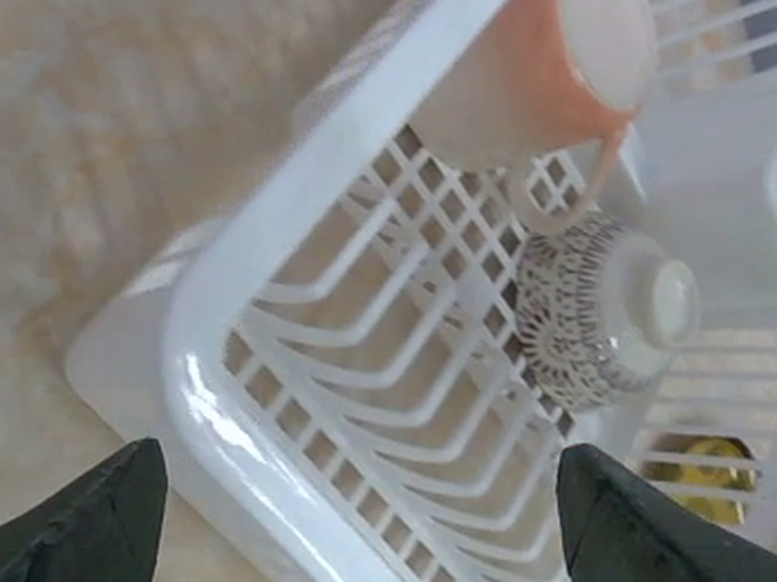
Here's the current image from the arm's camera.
Input: Quick one, camera's view: which side of the cup is closer to the gripper, left or right?
Output: Left
Input: Is the claim 'the cup is not on the left side of the photo' correct?
Output: Yes
